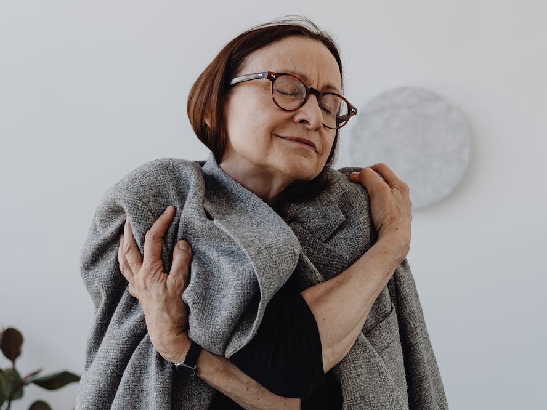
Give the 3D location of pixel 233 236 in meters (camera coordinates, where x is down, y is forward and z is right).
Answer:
(0.04, 1.21, -0.05)

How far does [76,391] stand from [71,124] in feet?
2.42

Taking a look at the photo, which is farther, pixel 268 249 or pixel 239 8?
pixel 239 8

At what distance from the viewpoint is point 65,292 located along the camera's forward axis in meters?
2.62

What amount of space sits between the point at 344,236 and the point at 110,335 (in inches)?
14.1

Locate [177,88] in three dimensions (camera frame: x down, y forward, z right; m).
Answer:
(-0.31, 2.59, -0.26)

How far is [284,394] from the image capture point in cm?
122

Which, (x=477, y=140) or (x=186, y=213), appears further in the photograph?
(x=477, y=140)

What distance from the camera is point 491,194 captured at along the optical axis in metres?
2.51

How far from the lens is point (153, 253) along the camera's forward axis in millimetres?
1261

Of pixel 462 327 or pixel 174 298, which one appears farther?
pixel 462 327

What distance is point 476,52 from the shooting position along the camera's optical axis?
251 centimetres

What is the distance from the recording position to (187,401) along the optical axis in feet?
4.19

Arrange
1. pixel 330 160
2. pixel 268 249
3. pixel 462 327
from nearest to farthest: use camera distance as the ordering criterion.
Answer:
1. pixel 268 249
2. pixel 330 160
3. pixel 462 327

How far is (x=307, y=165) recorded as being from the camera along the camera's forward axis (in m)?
1.32

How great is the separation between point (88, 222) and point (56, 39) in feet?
1.64

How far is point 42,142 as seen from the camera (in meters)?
2.61

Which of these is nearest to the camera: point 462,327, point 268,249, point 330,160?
point 268,249

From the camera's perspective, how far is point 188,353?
124 centimetres

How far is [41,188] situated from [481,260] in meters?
1.21

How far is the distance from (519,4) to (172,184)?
1.49 m

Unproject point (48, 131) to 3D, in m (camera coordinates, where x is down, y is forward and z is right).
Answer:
(-0.20, 2.61, -0.61)

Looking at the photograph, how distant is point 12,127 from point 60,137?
135 mm
